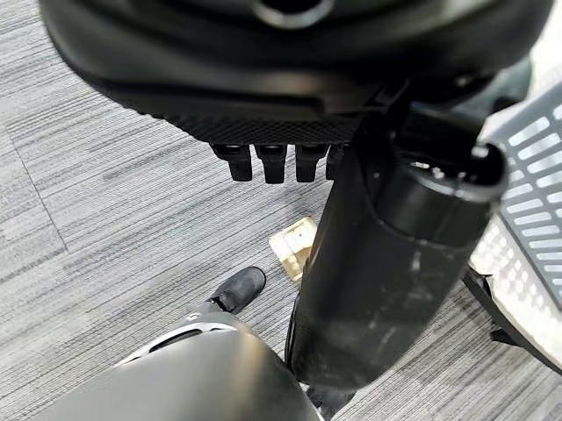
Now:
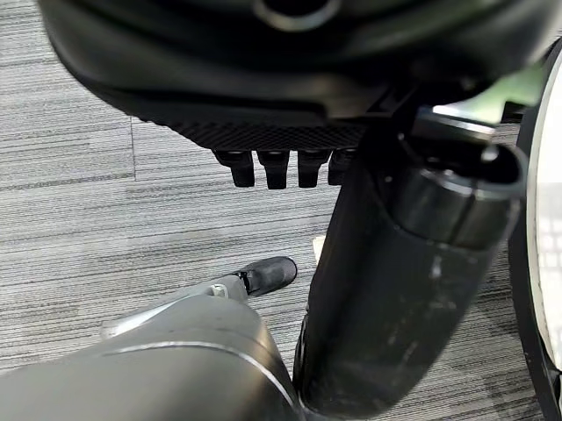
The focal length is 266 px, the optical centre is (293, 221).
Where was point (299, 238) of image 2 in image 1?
[256, 244]
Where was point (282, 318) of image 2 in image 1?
[268, 322]
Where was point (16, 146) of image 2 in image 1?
out of view
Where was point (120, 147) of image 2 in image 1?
[40, 227]
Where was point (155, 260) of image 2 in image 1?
[124, 322]
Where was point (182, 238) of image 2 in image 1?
[142, 290]
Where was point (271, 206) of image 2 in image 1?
[218, 226]
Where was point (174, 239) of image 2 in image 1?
[134, 295]
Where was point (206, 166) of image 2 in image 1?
[138, 211]
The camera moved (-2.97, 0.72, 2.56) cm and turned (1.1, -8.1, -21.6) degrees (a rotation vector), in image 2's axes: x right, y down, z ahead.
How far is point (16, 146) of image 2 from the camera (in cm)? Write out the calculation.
Match in image 1: out of view, so can't triangulate
Estimated depth ≈ 54.1 cm
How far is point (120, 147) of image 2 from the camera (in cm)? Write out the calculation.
Match in image 1: (40, 227)
Lens distortion: small
Without the rotation = (40, 227) rotated by (-1.1, 8.1, 21.6) degrees = (116, 154)
Disparity in y = 154 - 147 = 7 px, too small to triangulate
Estimated depth ≈ 55.8 cm
